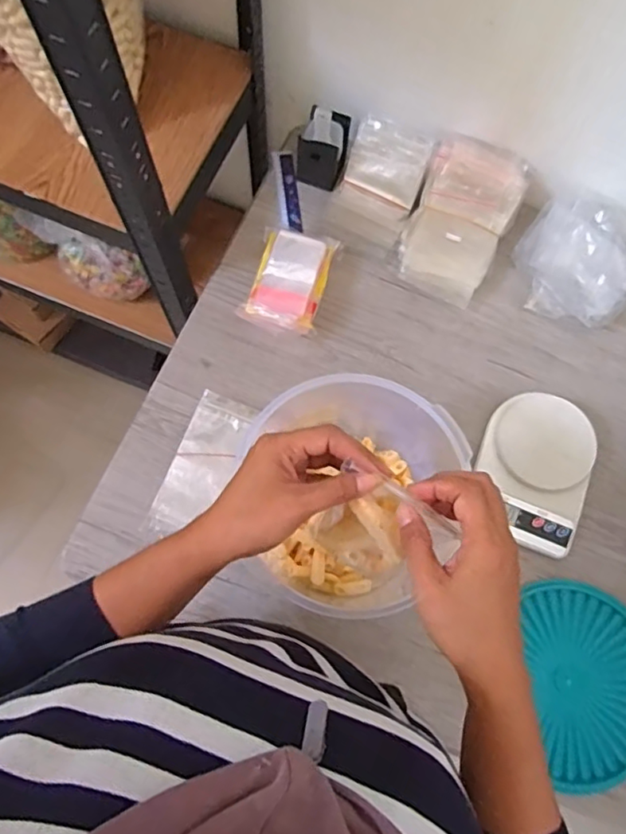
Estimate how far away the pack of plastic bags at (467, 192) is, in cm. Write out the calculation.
Edge pixels: (429, 164), (522, 200)
True span ≈ 12.9 cm
Apparent span = √((522 − 429)² + (200 − 164)²) = 100 px
Focal length ≈ 580 px
Depth = focal length × true span ÷ apparent span = 580 × 12.9 ÷ 100 = 74.8 cm
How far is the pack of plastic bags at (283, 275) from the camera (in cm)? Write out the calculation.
Edge pixels: (303, 234), (273, 325)
True span ≈ 12.0 cm
Apparent span = √((303 − 273)² + (325 − 234)²) = 96 px
Depth = focal length × true span ÷ apparent span = 580 × 12.0 ÷ 96 = 72.5 cm
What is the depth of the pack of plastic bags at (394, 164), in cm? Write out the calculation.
Edge pixels: (351, 147), (424, 179)
True span ≈ 10.6 cm
Apparent span = √((424 − 351)² + (179 − 147)²) = 80 px
Depth = focal length × true span ÷ apparent span = 580 × 10.6 ÷ 80 = 76.8 cm
